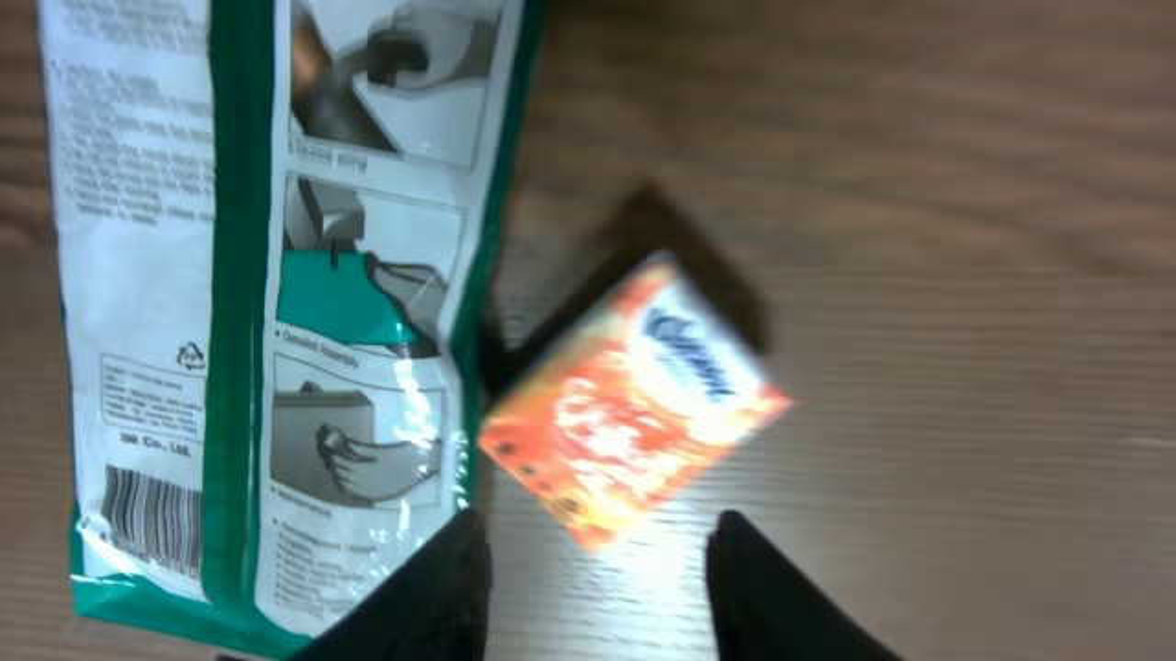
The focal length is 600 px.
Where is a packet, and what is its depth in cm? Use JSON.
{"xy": [647, 395], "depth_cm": 15.5}
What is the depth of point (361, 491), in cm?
16.4
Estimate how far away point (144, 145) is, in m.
0.158
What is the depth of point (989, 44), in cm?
16.1
